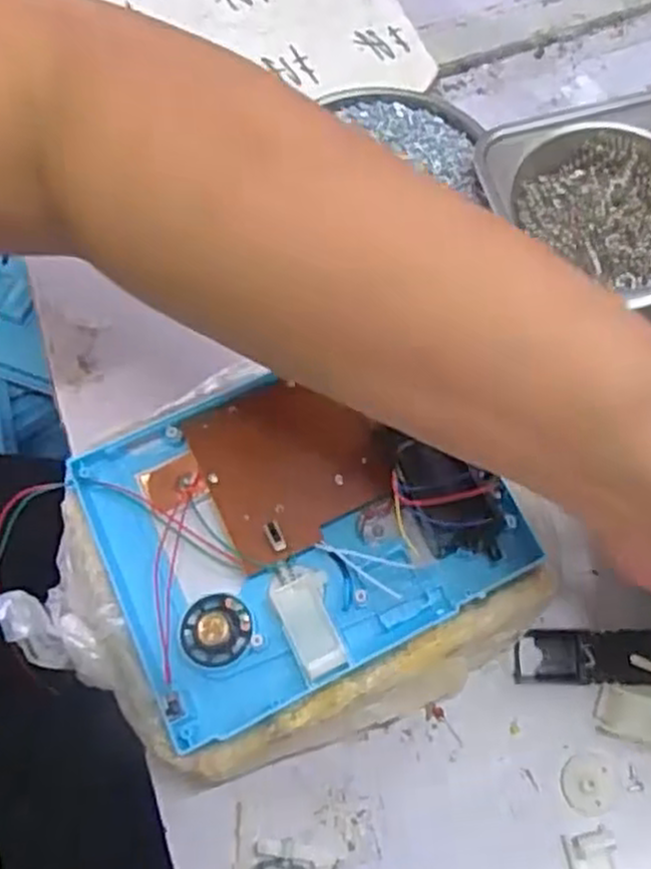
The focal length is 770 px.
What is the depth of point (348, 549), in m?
0.308
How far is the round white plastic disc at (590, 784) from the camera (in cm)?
31.9
